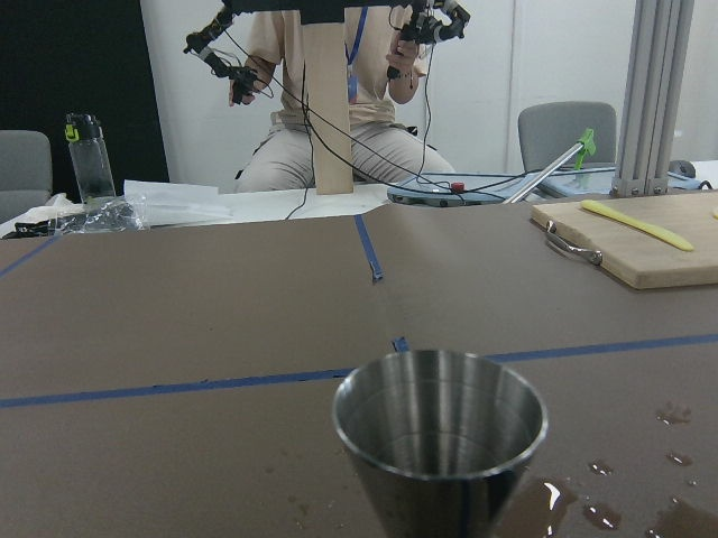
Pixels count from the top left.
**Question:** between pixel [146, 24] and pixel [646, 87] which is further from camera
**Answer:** Pixel [146, 24]

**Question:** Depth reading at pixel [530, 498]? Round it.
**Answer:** 24 cm

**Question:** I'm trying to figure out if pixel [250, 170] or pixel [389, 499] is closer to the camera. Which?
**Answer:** Pixel [389, 499]

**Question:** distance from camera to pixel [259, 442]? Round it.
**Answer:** 29 cm

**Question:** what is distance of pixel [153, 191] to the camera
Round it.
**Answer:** 110 cm

